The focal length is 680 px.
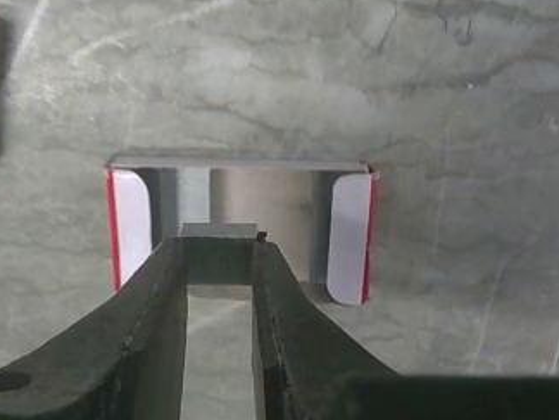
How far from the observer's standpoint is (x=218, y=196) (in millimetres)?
181

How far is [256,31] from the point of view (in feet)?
0.545

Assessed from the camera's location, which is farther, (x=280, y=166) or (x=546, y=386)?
(x=280, y=166)

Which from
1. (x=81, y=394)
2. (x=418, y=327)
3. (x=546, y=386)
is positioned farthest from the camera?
(x=418, y=327)

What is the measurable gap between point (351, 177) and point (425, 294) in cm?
4.5

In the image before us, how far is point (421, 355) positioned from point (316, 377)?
132 millimetres

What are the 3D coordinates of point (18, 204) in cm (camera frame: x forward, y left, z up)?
(18.7, 7.4, 0.1)

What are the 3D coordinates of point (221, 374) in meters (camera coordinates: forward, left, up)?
(0.208, 0.018, -0.049)

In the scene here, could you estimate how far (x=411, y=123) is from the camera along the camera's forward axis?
17.4cm

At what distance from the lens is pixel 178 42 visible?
16.8 cm

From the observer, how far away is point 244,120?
0.175m

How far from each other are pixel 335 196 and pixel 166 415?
0.278 ft

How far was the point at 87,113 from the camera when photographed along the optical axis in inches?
6.92

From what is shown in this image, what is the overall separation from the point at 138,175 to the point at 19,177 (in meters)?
0.038

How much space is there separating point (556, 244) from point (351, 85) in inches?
2.80

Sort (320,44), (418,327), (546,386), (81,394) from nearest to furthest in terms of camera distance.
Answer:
(546,386), (81,394), (320,44), (418,327)

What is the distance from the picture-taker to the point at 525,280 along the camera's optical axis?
192mm

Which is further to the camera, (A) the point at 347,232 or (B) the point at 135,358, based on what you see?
(A) the point at 347,232

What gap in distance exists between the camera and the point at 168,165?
0.583 ft

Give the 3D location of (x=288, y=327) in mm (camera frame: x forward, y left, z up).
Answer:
(95, -1, -16)

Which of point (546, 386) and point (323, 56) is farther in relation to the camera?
point (323, 56)

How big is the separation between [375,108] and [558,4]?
49 mm

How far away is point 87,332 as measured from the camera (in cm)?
9.3
